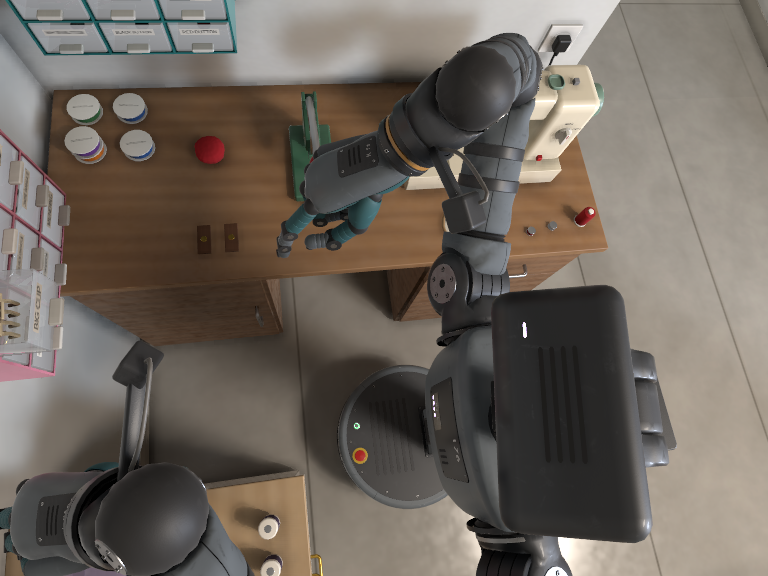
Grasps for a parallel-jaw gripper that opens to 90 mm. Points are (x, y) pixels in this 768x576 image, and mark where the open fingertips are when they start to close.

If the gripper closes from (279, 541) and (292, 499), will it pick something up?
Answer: No

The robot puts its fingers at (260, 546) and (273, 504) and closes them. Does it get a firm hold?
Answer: Yes

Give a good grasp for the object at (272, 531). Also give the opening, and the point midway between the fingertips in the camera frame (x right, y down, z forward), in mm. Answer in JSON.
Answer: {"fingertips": [[257, 517], [281, 533]], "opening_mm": 55, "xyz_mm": [-216, 450, 926]}

